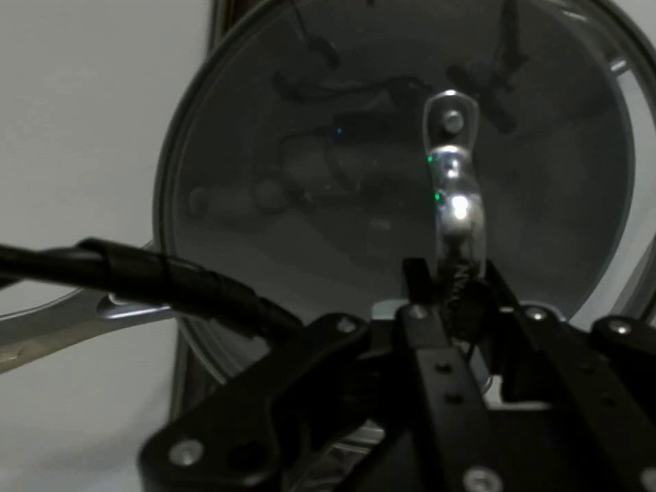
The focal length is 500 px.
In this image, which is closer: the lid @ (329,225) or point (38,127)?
The lid @ (329,225)

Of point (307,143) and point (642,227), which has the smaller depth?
Point (307,143)

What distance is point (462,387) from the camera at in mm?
Roughly 91 mm

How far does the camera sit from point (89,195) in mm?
Roughly 296 mm

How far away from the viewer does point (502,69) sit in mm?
Roughly 193 mm

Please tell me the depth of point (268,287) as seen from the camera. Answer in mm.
Roughly 233 mm

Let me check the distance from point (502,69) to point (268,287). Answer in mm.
Roughly 136 mm

